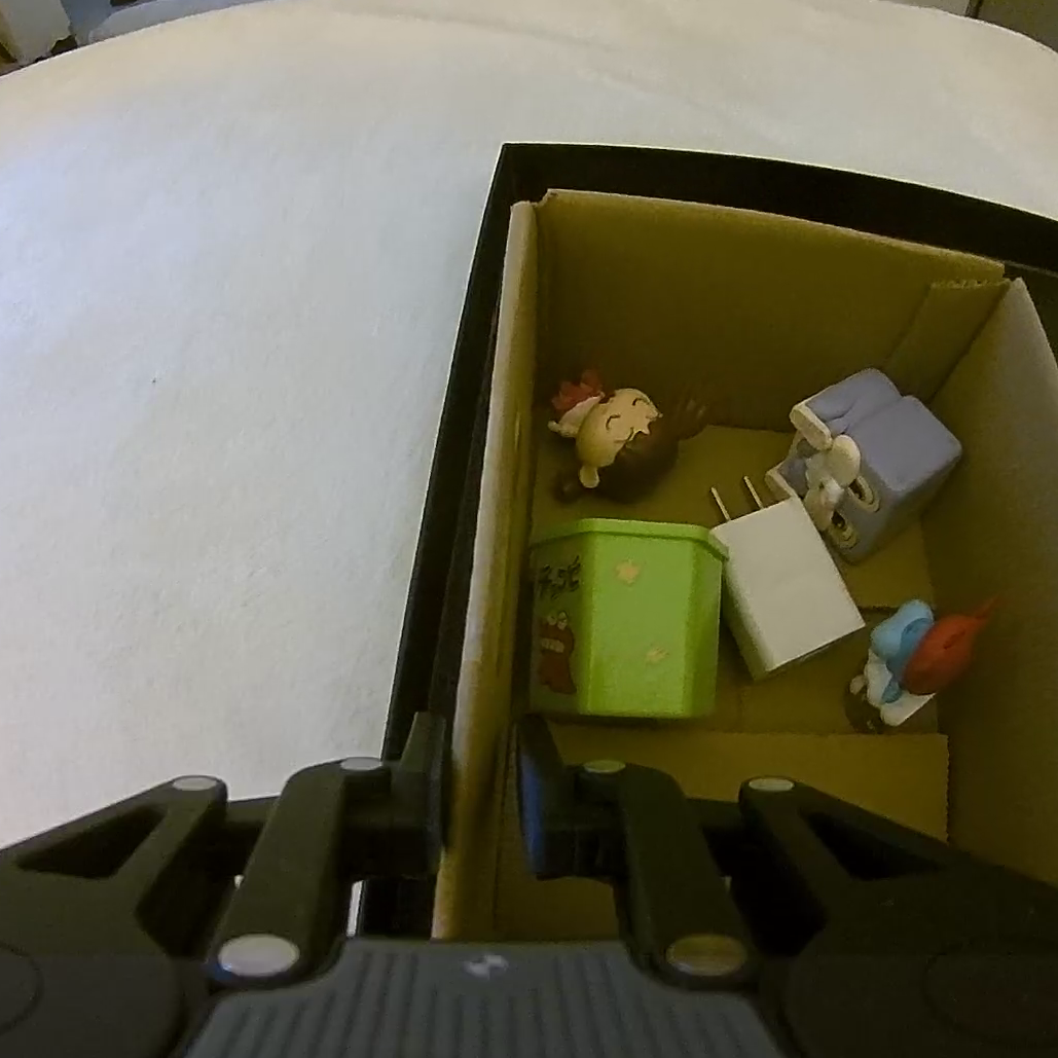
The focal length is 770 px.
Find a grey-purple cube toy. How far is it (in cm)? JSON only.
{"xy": [908, 452], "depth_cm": 20.6}
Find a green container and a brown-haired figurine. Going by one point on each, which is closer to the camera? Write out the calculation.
Green container: pixel (623, 629), depth: about 18.6 cm
Brown-haired figurine: pixel (623, 438), depth: about 22.7 cm
Depths: 18.6 < 22.7
Answer: green container
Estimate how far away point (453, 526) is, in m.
0.26
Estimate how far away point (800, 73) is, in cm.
37.2
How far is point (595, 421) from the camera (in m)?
0.23
